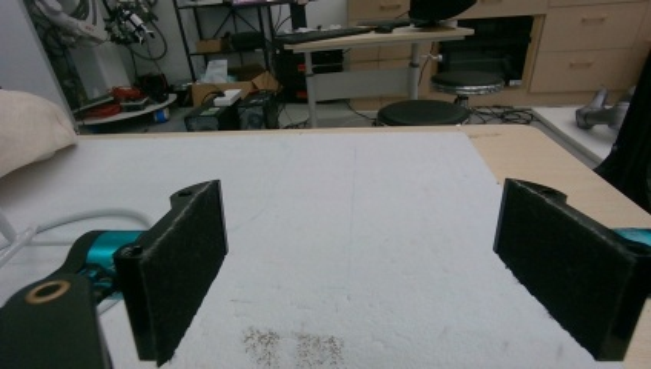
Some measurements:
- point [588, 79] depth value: 2.34 m.
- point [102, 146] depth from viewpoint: 0.43 m.
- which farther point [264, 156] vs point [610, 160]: Point [610, 160].
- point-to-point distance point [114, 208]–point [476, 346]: 0.29 m.
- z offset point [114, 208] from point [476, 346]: 0.13 m.
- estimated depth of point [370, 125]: 2.40 m.
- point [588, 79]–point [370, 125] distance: 1.57 m.
